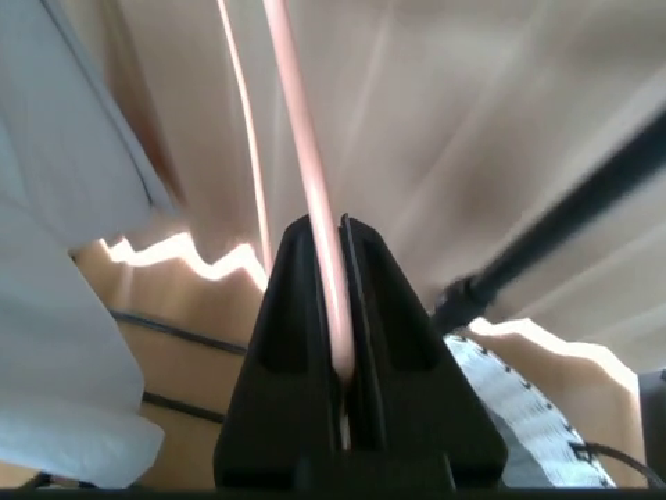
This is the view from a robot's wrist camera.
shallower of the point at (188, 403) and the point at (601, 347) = the point at (188, 403)
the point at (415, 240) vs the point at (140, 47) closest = the point at (140, 47)
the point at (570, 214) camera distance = 0.243 m
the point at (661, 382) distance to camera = 1.086 m
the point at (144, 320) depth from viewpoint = 1.013 m
